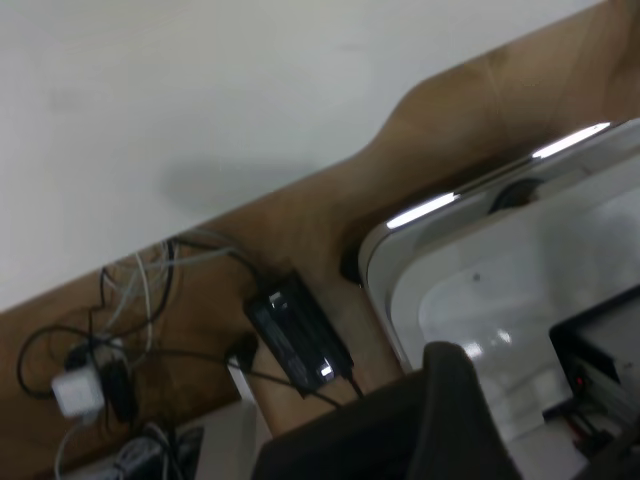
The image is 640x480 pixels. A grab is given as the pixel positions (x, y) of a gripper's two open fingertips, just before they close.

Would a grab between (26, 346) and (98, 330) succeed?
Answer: No

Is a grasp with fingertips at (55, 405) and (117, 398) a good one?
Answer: Yes

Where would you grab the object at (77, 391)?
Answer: [[48, 396], [117, 374]]

